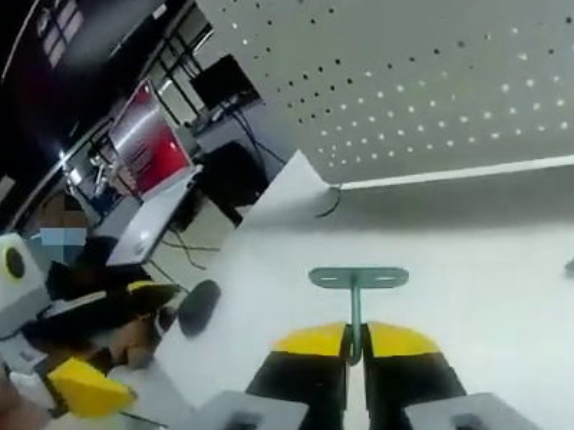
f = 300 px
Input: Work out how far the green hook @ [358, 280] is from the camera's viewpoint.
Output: As far as I can tell, the green hook @ [358, 280] is 13.8 centimetres from the camera.
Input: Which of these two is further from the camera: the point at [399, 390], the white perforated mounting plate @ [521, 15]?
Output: Of the point at [399, 390] and the white perforated mounting plate @ [521, 15], the more distant from the viewpoint is the white perforated mounting plate @ [521, 15].
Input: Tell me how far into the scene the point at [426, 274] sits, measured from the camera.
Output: As far as I can tell, the point at [426, 274] is 25.9 centimetres from the camera.
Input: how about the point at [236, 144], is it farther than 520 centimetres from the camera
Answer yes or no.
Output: No
